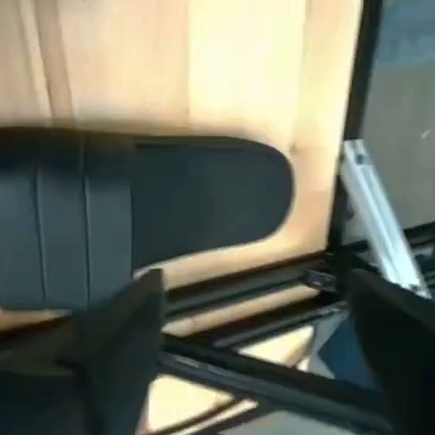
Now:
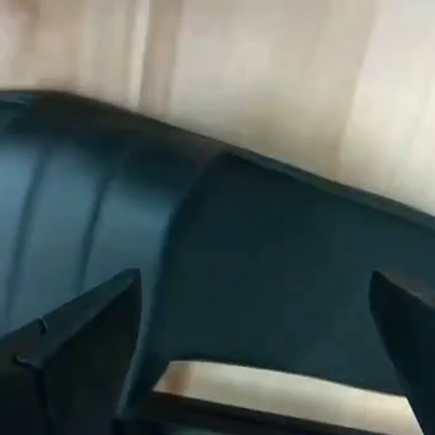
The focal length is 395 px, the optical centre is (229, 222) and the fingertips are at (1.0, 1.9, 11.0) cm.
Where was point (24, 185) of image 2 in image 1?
[29, 208]
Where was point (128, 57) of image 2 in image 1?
[32, 84]
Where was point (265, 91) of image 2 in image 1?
[137, 87]
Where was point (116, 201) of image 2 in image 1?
[92, 198]
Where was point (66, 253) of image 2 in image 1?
[75, 243]
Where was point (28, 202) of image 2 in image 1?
[36, 219]
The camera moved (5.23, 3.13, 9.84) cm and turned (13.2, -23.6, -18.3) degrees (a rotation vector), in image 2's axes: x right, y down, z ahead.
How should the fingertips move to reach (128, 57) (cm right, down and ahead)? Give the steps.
In image 1: (32, 84)
Lens distortion: small
Corrected for the turn = (32, 84) rotated by (-13.2, 23.6, 18.3) degrees = (244, 164)
Parallax in x = 244 - 128 = 116 px
Pixels from centre = 244 - 229 = 15 px
Depth = (focal length * move right - pixels from centre * move ahead) / parallax = (395 * 5.23 - 15 * 9.84) / 116 = (2065.85 - 147.6) / 116 = 1918.25 / 116 = 16.5 cm
Right of the camera = (x - centre x) * depth / focal length = (128 - 229) * 16.5 / 395 = -4.2 cm
Down from the camera = (y - centre y) * depth / focal length = (57 - 222) * 16.5 / 395 = -6.9 cm
From the fingertips = (right, down, depth) - fingertips = (-4.2, -6.9, 16.5) - (1.0, 1.9, 11.0) = (-5.2, -8.8, 5.5) cm
Between the fingers? no
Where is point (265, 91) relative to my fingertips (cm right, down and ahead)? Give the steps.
In image 1: (137, 87)
Lens distortion: small
Corrected for the turn = (137, 87) rotated by (-13.2, 23.6, 18.3) degrees = (332, 187)
Parallax in y = 187 - 91 = 96 px
Pixels from centre = 187 - 222 = -35 px
Depth = (focal length * move down - pixels from centre * move ahead) / parallax = (395 * 3.13 - (-35) * 9.84) / 96 = (1236.35 - (-344.4)) / 96 = 1580.75 / 96 = 16.5 cm
Right of the camera = (x - centre x) * depth / focal length = (265 - 229) * 16.5 / 395 = 1.5 cm
Down from the camera = (y - centre y) * depth / focal length = (91 - 222) * 16.5 / 395 = -5.5 cm
From the fingertips = (right, down, depth) - fingertips = (1.5, -5.5, 16.5) - (1.0, 1.9, 11.0) = (0.5, -7.4, 5.5) cm
Between the fingers? no
